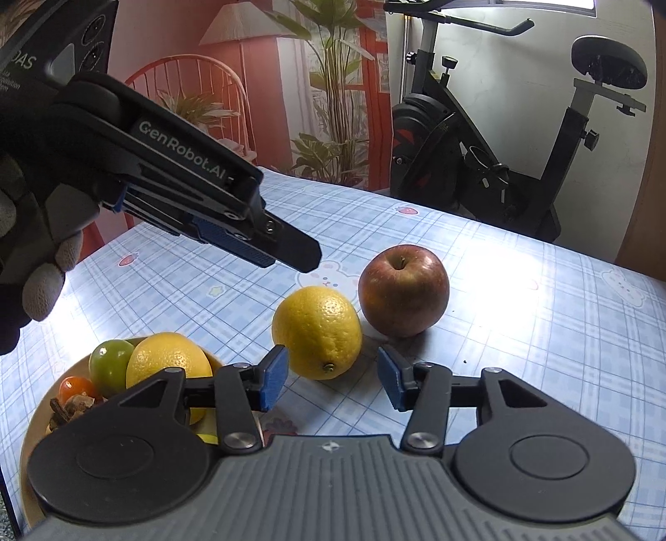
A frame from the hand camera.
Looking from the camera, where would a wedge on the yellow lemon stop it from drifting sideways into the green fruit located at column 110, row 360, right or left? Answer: Left.
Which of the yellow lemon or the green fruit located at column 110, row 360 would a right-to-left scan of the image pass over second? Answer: The green fruit.
